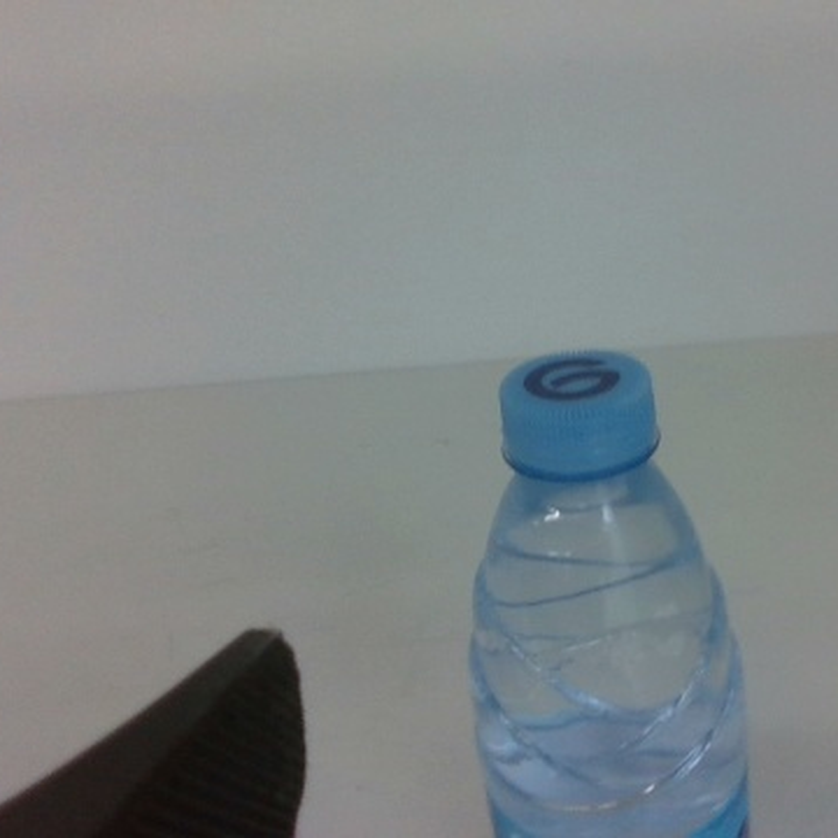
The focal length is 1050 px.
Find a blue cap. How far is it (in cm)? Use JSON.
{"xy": [573, 394], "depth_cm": 20.4}
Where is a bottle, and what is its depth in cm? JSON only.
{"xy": [620, 736], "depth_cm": 21.7}
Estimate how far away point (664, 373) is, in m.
0.59
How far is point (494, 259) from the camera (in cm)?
59.5
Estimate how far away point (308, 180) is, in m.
0.57
